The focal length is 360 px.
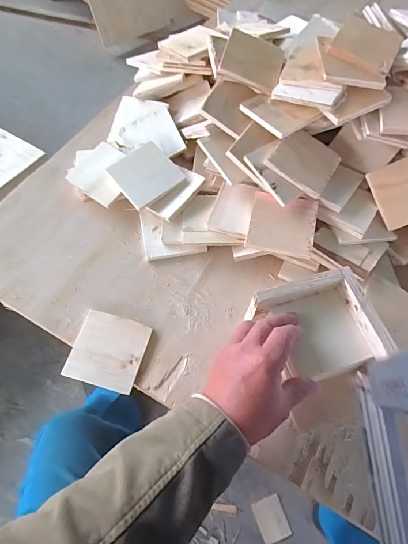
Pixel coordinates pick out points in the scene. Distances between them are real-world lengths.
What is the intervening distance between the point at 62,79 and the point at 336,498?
92.80 inches

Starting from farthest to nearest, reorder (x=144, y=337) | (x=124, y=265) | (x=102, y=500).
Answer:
(x=124, y=265), (x=144, y=337), (x=102, y=500)

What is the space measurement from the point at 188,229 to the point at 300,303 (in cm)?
20.4

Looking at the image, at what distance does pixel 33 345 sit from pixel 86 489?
102.1cm

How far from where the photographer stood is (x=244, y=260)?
547mm

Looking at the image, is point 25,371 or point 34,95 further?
point 34,95

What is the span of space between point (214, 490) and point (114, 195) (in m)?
0.432

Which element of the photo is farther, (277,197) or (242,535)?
(242,535)

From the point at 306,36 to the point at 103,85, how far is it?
6.072 feet

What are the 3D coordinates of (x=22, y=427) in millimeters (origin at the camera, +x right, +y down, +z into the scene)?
(-513, 441, 1017)

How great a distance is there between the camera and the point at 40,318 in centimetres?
49.5

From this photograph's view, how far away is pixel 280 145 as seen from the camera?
0.530m

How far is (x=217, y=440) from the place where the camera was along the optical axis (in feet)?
1.077

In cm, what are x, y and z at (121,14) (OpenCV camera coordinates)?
(-46.2, -144.1, 200.8)

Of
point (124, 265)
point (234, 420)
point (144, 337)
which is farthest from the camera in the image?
point (124, 265)

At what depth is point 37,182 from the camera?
63.1 cm

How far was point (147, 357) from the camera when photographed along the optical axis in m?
0.474

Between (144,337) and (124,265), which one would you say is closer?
(144,337)

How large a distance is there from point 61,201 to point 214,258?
0.281 meters

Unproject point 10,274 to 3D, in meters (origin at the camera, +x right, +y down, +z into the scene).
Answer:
(-0.286, 0.003, 0.531)

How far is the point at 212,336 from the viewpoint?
491 millimetres

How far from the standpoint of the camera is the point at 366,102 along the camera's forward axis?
1.727 ft

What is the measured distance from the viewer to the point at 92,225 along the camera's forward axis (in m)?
0.581
